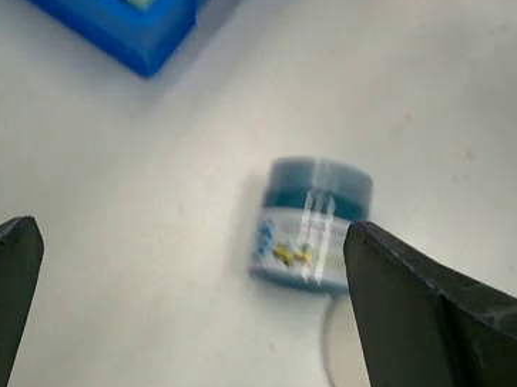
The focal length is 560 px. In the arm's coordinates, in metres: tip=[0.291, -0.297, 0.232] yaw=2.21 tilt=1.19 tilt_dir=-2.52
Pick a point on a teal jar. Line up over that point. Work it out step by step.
Teal jar: pixel (314, 222)
Where the gripper would land: (183, 297)
Gap right in the picture ≈ 0.070 m
Gap up in the picture ≈ 0.035 m
Picture right, in the arm's axes = (cos(yaw), sin(yaw)) = (cos(2.21), sin(2.21)) = (-0.597, 0.803)
Picture up, in the arm's axes = (-sin(yaw), cos(yaw)) = (-0.803, -0.597)
Move = gap right × picture right + gap up × picture up = 0.070 × (-0.597, 0.803) + 0.035 × (-0.803, -0.597) = (-0.070, 0.035) m
Goal = tip + move = (0.291, -0.297) + (-0.070, 0.035) = (0.221, -0.262) m
Distance to move = √((-0.070)² + 0.035²) = 0.078 m
Already lined up (within 0.02 m)? 0.078 ≥ 0.02, so no
